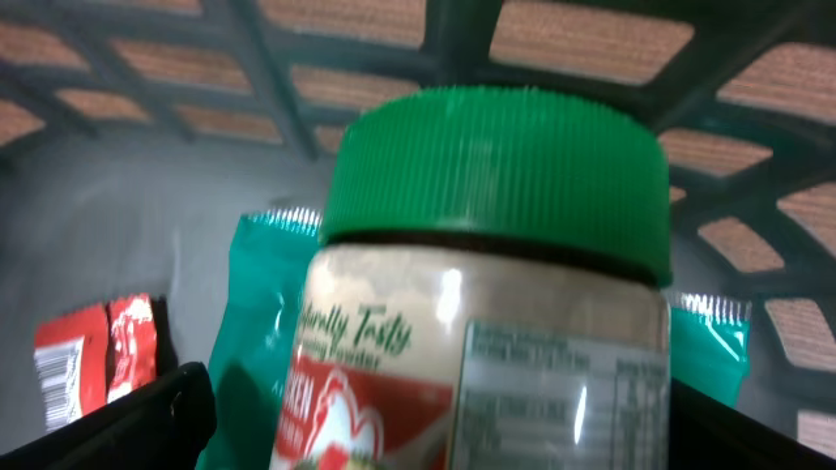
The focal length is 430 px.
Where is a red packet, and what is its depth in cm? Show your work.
Location: (71, 338)
Endpoints: (38, 374), (105, 362)
Size in the image = √((105 − 38)² + (374 − 362)²) = 68 px
Physical size ≈ 1.9 cm
Depth = focal length × physical size / size in the image = 430 × 1.9 / 68 = 12.0 cm
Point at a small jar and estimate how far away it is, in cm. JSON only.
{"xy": [480, 353], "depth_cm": 5.6}
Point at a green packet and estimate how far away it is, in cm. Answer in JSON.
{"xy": [274, 247], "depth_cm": 11.8}
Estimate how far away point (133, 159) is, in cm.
12.8
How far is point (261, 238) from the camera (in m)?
0.118
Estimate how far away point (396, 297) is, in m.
0.061
